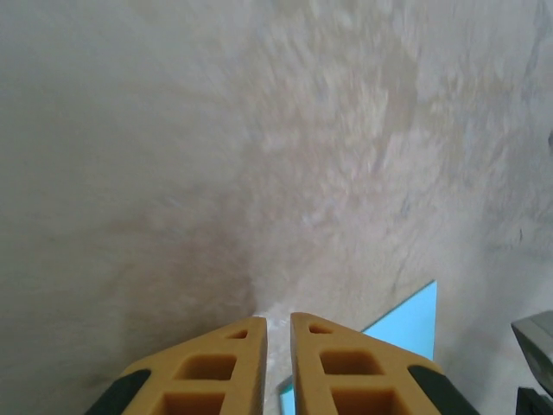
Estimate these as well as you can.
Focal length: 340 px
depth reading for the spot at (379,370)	6.5 cm
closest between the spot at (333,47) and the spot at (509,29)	the spot at (333,47)
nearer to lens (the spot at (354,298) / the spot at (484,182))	the spot at (354,298)
